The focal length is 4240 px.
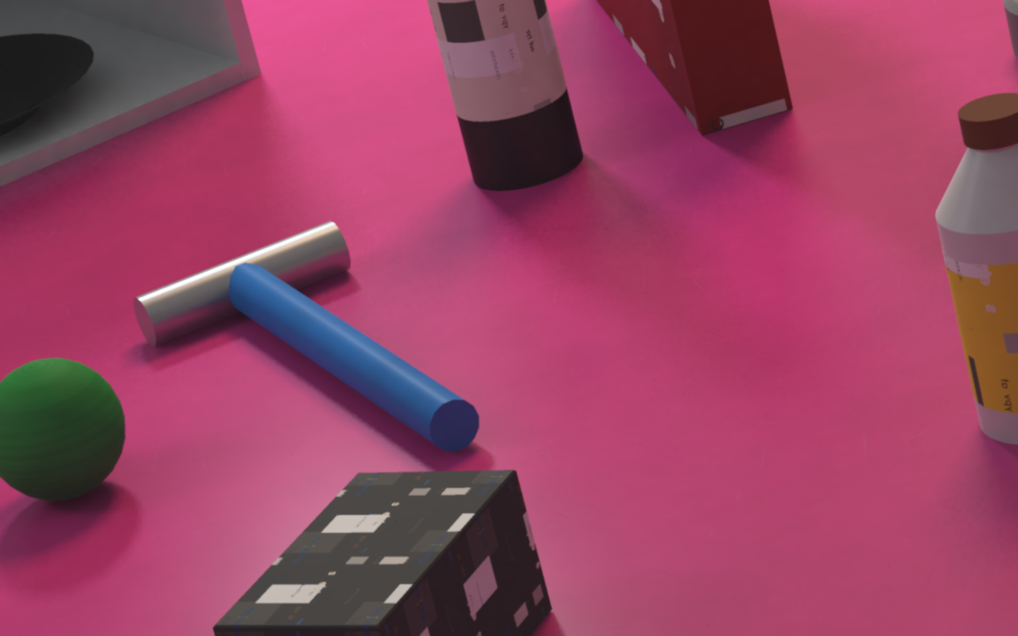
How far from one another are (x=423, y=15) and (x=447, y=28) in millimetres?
338

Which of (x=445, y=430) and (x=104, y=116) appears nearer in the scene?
(x=445, y=430)

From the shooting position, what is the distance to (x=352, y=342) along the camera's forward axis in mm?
2012

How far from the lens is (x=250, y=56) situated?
2.498 m

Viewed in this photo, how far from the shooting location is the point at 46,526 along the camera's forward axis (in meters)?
1.961

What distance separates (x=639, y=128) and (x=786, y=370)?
0.367 metres

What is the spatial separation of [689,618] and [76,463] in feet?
1.187

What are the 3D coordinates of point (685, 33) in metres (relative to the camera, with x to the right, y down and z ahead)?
(0.092, -0.148, 2.211)

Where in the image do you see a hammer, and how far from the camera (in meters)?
(308, 328), 2.049 meters

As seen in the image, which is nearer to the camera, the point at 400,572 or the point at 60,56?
the point at 400,572

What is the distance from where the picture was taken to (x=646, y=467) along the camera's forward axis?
186.5cm

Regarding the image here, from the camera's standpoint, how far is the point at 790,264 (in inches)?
80.36

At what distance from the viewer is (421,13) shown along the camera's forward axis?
2538 mm

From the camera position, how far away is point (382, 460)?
194.0 cm

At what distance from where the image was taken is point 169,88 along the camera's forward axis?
248.3 cm

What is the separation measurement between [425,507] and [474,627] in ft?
0.182

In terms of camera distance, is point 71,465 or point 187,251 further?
point 187,251

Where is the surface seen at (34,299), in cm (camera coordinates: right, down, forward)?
(-25.1, -1.0, 224.3)
